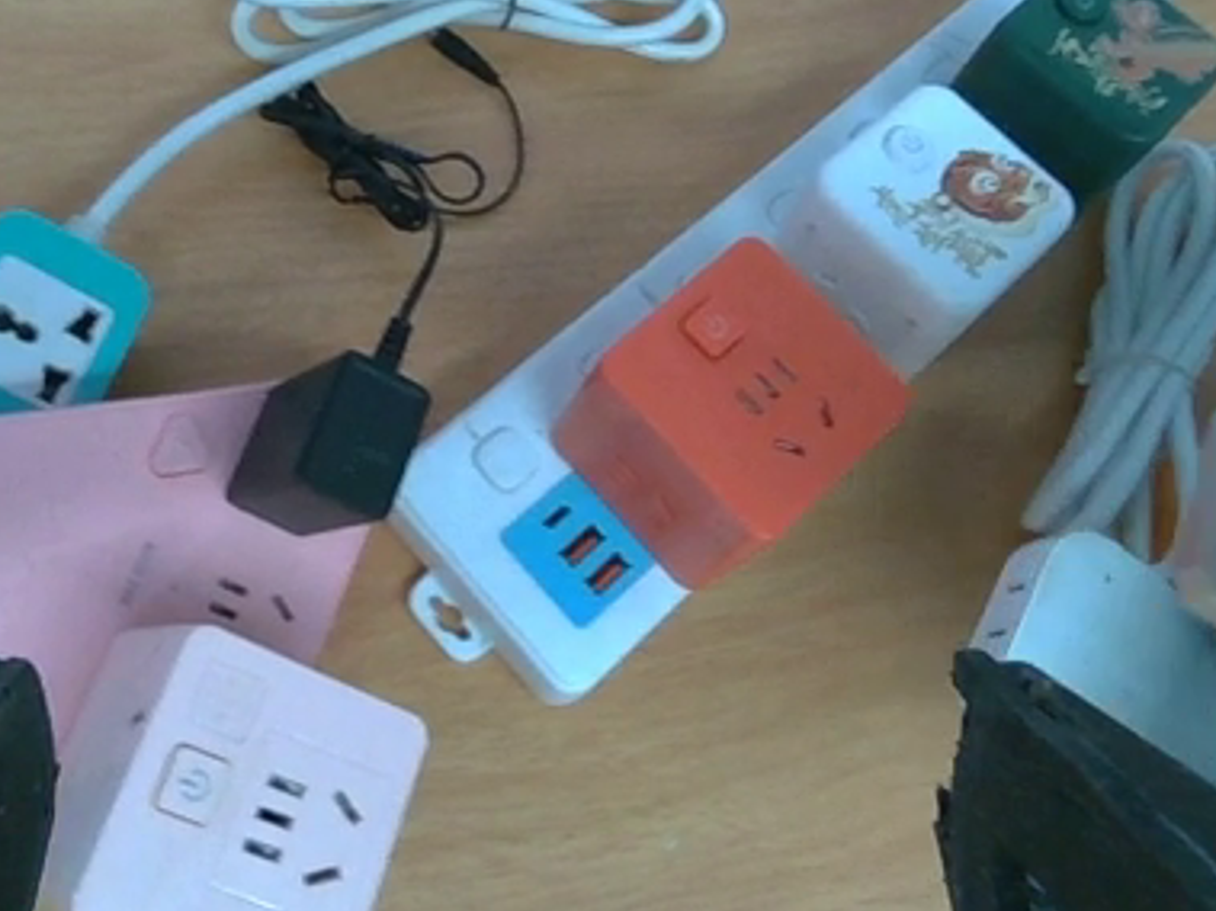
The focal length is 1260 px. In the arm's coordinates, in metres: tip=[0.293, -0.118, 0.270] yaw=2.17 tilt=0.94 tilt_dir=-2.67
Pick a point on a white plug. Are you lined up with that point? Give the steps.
White plug: at (232, 784)
Going straight down, the gripper lands at: (348, 850)
Offset right in the image ≈ -0.024 m
Offset up in the image ≈ 0.011 m
Image right, in the arm's axes = (cos(yaw), sin(yaw)) = (cos(2.17), sin(2.17)) = (-0.564, 0.826)
Image up, in the arm's axes = (-sin(yaw), cos(yaw)) = (-0.826, -0.564)
Move = offset right * image right + offset up * image up = -0.024 * (-0.564, 0.826) + 0.011 * (-0.826, -0.564) = (0.004, -0.026) m
Goal = tip + move = (0.293, -0.118) + (0.004, -0.026) = (0.297, -0.144) m
Distance to move = sqrt(0.004^2 + (-0.026)^2) = 0.026 m
Lined up (within 0.02 m)? 0.026 >= 0.02, so no
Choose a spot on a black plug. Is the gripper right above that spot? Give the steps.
Black plug: at (341, 425)
Going straight down, the gripper lands at: (348, 850)
Offset right in the image ≈ -0.007 m
Offset up in the image ≈ 0.089 m
Image right, in the arm's axes = (cos(yaw), sin(yaw)) = (cos(2.17), sin(2.17)) = (-0.564, 0.826)
Image up, in the arm's axes = (-sin(yaw), cos(yaw)) = (-0.826, -0.564)
Move = offset right * image right + offset up * image up = -0.007 * (-0.564, 0.826) + 0.089 * (-0.826, -0.564) = (-0.070, -0.056) m
Goal = tip + move = (0.293, -0.118) + (-0.070, -0.056) = (0.223, -0.174) m
Distance to move = sqrt((-0.070)^2 + (-0.056)^2) = 0.090 m
Lined up (within 0.02 m)? 0.090 >= 0.02, so no
